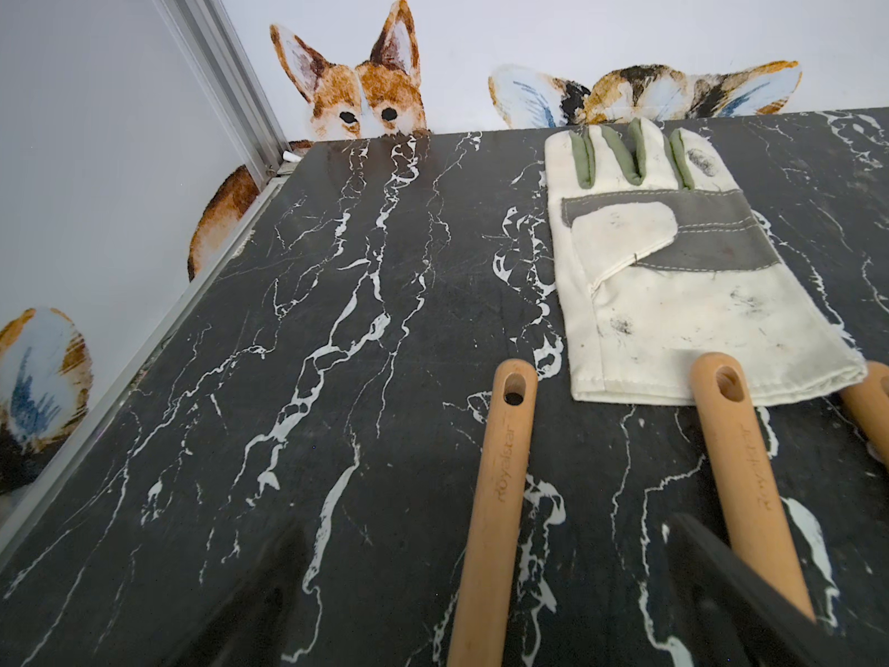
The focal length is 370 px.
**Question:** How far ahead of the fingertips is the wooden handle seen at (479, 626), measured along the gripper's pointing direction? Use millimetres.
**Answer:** Approximately 5 millimetres.

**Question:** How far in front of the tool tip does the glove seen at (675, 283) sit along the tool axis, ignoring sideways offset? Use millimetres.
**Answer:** Approximately 139 millimetres.

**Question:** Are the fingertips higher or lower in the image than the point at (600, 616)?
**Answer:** Higher.

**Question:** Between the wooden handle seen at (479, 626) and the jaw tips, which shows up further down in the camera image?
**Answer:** The wooden handle seen at (479, 626).

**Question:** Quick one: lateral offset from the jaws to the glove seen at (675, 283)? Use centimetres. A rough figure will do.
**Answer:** 11 centimetres right.

